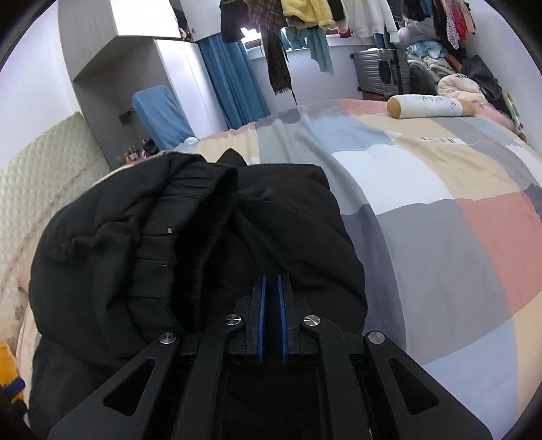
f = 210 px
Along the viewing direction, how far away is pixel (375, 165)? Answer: around 30 cm
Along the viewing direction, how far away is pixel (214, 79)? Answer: around 151 cm
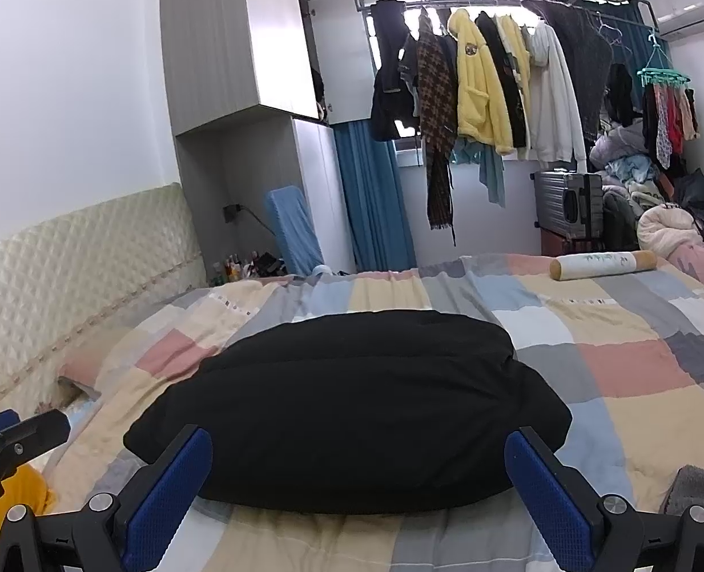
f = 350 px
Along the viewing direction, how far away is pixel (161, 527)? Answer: around 7 cm
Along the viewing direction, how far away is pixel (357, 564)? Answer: around 29 cm
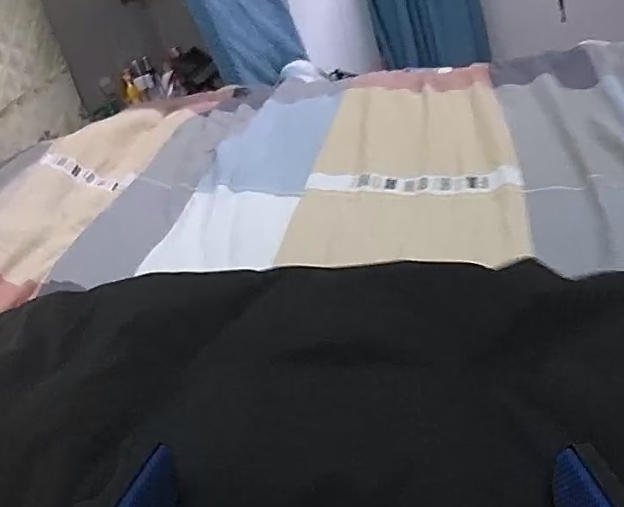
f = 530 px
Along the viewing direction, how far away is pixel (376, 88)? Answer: around 72 cm
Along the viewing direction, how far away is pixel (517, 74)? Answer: around 64 cm
